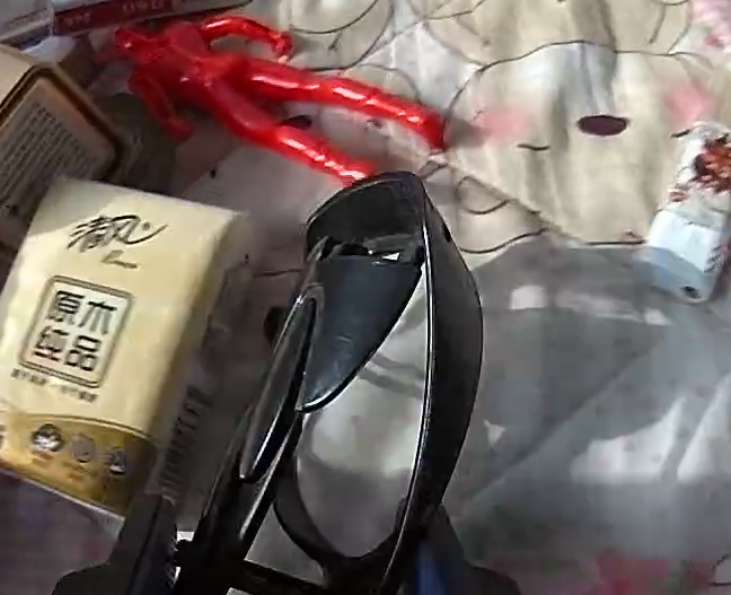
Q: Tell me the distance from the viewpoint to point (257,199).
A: Roughly 18.4 centimetres
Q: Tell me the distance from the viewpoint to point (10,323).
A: Roughly 15.1 centimetres
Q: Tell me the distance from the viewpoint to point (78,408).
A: Roughly 13.9 centimetres
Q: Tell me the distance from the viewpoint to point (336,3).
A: Roughly 21.5 centimetres
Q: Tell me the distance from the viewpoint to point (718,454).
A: Roughly 13.4 centimetres
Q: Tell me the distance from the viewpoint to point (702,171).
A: Roughly 15.5 centimetres
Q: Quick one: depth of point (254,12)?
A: Roughly 22.2 centimetres
